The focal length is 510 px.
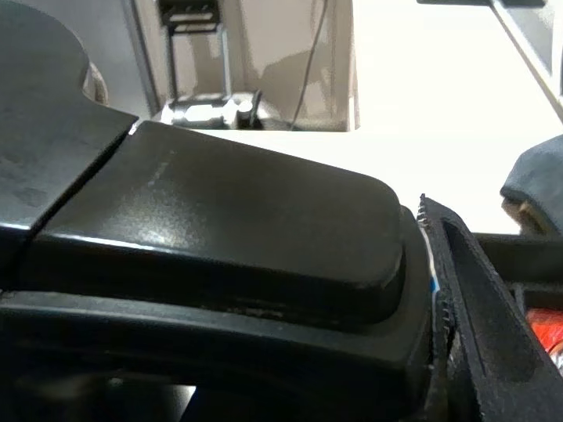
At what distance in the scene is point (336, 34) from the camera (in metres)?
1.593

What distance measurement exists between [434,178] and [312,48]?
48.91 inches

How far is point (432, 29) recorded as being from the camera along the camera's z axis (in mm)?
765

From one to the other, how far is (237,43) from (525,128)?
124.6 cm

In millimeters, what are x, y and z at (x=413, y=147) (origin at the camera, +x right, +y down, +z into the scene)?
(142, -68, 543)

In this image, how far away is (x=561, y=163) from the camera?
1.520 feet

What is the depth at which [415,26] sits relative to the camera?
776 mm

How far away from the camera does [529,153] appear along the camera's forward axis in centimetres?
48.5

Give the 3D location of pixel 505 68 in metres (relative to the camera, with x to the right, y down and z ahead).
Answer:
(0.303, -0.193, 0.675)

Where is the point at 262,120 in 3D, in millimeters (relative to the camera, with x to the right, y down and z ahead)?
(-54, -277, 1600)

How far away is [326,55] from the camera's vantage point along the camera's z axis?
1662mm

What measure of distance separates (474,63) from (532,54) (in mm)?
82

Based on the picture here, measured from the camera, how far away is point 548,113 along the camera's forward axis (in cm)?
59.2

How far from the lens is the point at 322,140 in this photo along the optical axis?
0.571 metres

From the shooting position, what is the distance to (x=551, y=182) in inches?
17.58

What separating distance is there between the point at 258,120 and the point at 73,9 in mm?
665

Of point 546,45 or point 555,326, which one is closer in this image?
point 555,326

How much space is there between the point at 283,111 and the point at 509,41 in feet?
3.667

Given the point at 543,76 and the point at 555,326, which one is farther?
the point at 543,76

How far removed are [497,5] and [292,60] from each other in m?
0.988
